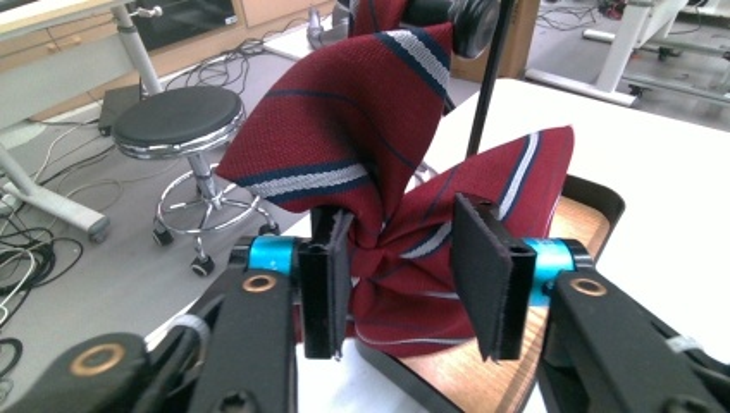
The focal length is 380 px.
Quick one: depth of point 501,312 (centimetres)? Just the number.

7.6

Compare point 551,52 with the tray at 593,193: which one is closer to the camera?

tray at 593,193

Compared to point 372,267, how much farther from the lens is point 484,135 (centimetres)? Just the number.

26.4

